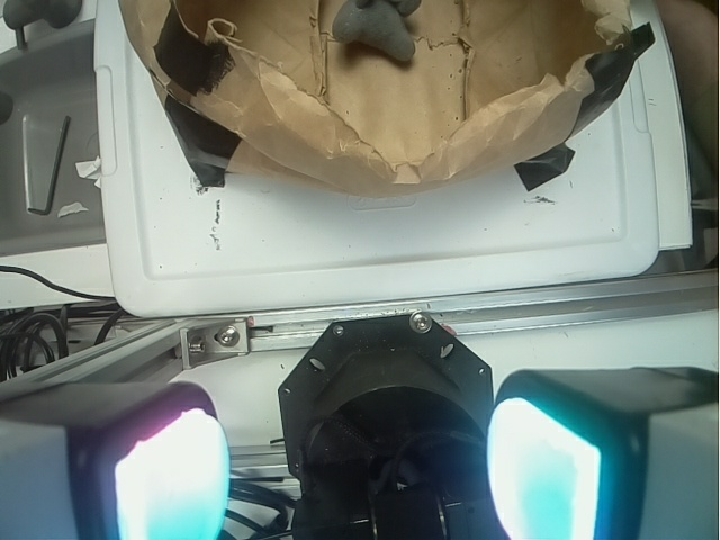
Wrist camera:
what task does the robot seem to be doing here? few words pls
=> picking items from a paper bag
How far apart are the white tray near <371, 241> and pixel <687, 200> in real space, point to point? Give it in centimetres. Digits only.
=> 24.0
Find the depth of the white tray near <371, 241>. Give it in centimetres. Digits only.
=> 25.9
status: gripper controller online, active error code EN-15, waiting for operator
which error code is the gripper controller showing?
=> The gripper controller is showing error code EN-15.
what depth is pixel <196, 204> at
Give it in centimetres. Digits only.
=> 26.4
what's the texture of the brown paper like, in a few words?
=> creased and crumpled
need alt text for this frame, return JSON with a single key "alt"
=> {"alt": "Wrist camera view of an open brown paper bag with a gray object inside, taped to a white plastic surface, with glowing gripper fingers in the foreground"}
